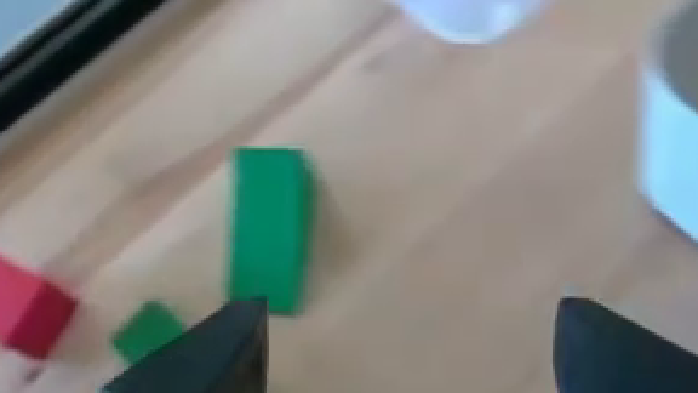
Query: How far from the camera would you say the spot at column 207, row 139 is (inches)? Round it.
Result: 14 inches
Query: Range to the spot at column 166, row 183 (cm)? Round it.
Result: 35 centimetres
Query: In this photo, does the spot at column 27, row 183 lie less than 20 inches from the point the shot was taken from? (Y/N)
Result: Y
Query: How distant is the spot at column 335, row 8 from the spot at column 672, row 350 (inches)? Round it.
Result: 12 inches
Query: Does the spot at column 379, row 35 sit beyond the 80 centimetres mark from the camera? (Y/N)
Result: N
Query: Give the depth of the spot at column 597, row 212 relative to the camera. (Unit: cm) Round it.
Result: 31 centimetres
